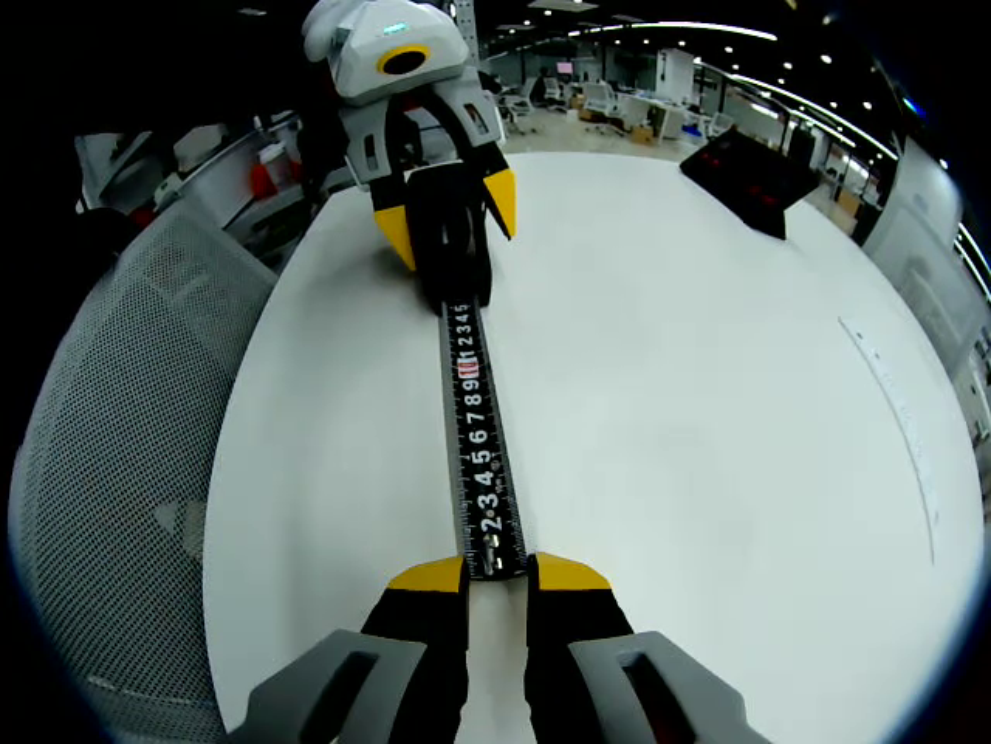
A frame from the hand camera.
The image puts the numbered blade at a depth of 15 centimetres.
